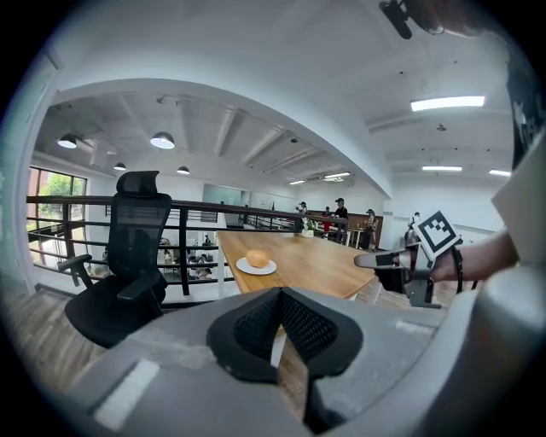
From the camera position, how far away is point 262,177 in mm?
6433

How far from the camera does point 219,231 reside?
1.004 meters

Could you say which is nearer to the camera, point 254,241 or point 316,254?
point 316,254

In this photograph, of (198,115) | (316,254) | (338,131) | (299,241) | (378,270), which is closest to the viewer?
(378,270)

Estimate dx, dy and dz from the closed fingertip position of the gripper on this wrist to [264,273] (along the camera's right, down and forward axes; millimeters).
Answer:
(-44, 130, 307)

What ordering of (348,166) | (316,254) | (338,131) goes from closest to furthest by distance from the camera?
(316,254)
(338,131)
(348,166)

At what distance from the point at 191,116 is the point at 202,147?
2.047 metres

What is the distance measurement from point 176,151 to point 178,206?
227.17 inches

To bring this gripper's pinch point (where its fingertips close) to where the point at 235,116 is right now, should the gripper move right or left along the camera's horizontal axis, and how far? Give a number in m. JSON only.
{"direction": "left", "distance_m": 1.145}

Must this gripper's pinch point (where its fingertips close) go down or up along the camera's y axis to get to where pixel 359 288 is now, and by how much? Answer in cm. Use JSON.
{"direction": "down", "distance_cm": 19.0}

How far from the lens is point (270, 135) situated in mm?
3843

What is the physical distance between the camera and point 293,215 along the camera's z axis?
1.459 metres

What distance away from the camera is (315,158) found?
4.447 metres

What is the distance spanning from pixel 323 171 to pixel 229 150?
4236 mm

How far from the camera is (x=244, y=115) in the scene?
2987mm

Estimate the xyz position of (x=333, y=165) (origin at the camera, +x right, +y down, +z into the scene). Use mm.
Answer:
(2356, -2174, 4629)

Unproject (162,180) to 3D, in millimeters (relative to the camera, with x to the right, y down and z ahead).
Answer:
(-4799, -1684, 4360)

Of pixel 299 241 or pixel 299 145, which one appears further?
pixel 299 145

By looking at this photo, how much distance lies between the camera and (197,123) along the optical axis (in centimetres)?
322.7

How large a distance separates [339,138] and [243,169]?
5.158m

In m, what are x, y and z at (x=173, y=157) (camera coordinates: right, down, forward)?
(-4.412, -2.727, 4.450)

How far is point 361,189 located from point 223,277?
5.655 metres

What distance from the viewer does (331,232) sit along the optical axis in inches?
99.92

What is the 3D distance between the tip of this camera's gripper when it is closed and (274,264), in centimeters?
41.2

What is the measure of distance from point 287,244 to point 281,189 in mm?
5815

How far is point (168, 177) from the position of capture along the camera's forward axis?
177.05 inches

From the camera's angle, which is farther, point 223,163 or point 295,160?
point 223,163
